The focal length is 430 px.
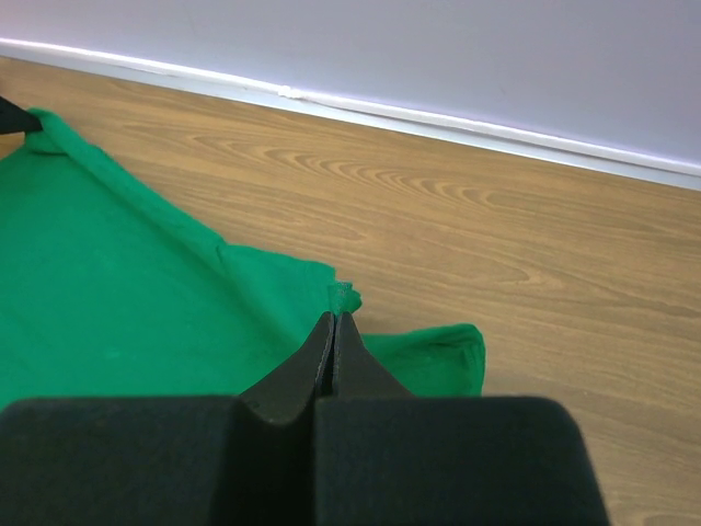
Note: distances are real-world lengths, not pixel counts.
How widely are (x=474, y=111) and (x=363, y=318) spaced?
26.5cm

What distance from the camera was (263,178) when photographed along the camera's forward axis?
1.500 feet

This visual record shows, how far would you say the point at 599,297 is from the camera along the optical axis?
0.363 meters

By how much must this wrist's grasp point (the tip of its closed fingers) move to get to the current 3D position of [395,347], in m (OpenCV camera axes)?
(0.040, 0.046, 0.197)

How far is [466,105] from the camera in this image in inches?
18.41

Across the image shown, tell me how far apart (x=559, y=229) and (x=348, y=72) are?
0.282m

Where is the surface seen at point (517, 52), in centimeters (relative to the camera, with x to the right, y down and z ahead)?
(15.3, -19.9, 39.9)

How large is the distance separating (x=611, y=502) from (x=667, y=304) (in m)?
0.167

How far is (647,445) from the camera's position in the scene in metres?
0.308

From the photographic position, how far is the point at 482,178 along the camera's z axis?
1.421ft

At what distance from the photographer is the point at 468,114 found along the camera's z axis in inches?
18.70

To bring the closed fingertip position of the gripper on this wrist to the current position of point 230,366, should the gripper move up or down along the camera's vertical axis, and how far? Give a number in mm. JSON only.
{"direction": "down", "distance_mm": 64}

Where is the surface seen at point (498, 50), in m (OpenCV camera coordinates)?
(0.138, -0.203, 0.405)

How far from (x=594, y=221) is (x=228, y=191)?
1.181 feet

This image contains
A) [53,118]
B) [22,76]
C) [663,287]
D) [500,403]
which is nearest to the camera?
[500,403]

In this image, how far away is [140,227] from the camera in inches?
17.19

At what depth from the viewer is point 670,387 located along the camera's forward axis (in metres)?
0.325

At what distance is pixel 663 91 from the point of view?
383mm

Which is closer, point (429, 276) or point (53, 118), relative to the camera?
point (429, 276)

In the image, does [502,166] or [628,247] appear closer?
[628,247]

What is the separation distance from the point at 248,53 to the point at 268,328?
342 mm

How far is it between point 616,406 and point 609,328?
0.062 metres

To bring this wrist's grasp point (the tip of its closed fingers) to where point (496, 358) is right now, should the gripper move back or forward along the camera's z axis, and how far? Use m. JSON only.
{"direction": "forward", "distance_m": 0.197}

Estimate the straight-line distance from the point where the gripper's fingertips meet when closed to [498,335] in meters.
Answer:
0.244

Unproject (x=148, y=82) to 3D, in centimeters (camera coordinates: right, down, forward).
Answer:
(-27.5, -24.7, 57.7)

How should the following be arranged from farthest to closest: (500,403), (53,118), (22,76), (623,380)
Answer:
(22,76), (53,118), (623,380), (500,403)
